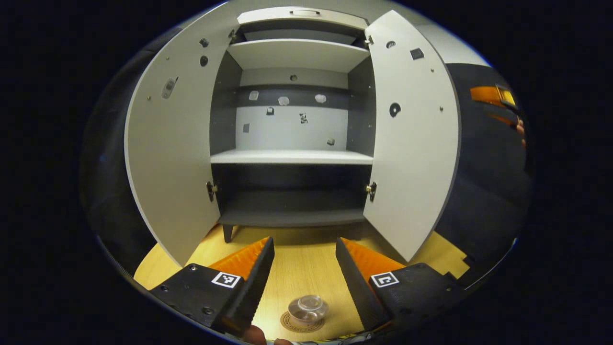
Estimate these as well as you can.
**Question:** Say which is nearer to the lens: pixel x=412, y=86 or pixel x=196, y=135.
**Answer:** Pixel x=412, y=86.

**Question:** Which one is more distant from the lens: pixel x=416, y=94 or pixel x=200, y=132?
**Answer:** Pixel x=200, y=132.

**Question:** which of pixel x=194, y=108 and pixel x=288, y=189 does the camera see from farther away
**Answer:** Pixel x=288, y=189.

**Question:** how far pixel x=200, y=132 from pixel x=194, y=108
**Answer:** 7.1 centimeters.

**Question:** how far away is pixel x=208, y=190 from the camera in this shot
**Answer:** 32.4 centimeters.

